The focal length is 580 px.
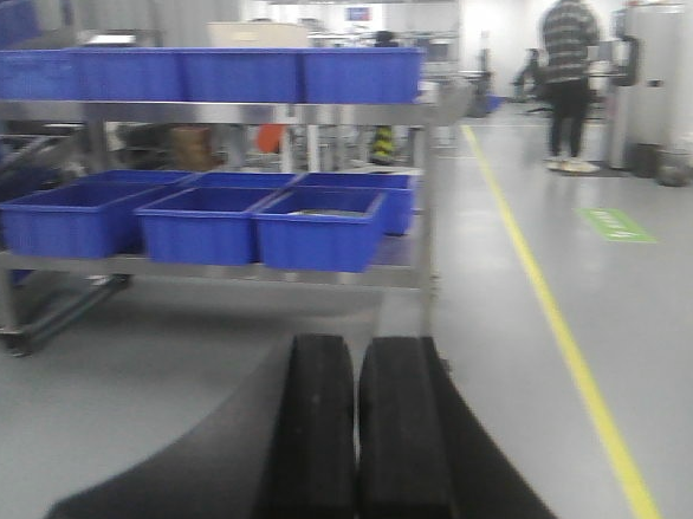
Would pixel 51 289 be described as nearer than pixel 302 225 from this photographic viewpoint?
No

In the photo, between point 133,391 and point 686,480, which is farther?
point 133,391

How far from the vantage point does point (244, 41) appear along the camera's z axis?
1.772 m

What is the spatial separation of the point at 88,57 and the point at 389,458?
1.918 metres

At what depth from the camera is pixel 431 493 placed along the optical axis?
72mm

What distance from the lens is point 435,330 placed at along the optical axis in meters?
2.212

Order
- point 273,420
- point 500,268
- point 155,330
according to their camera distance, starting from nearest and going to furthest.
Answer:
point 273,420 → point 155,330 → point 500,268

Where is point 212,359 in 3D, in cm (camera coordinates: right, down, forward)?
(-46.0, 34.4, 201.3)

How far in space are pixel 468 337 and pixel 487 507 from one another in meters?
2.138

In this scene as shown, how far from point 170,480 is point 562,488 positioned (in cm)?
154.2

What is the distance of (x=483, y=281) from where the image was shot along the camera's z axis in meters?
2.653

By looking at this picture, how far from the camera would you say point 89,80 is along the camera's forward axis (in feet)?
5.735

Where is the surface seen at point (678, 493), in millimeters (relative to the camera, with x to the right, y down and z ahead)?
(773, 546, 1402)

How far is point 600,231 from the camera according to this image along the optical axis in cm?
334.1

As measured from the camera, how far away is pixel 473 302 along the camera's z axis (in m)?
2.439

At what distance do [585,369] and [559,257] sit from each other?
1.125 m

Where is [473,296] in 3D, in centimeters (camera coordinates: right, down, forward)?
(53.8, 15.5, 249.3)

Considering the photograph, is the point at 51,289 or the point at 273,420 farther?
the point at 51,289

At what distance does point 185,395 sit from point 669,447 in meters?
1.358

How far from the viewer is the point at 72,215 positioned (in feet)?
5.903

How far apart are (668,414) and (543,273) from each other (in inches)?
43.64

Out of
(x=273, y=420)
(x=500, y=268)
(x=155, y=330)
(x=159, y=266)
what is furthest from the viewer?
(x=500, y=268)

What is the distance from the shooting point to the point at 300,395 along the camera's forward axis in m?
0.095
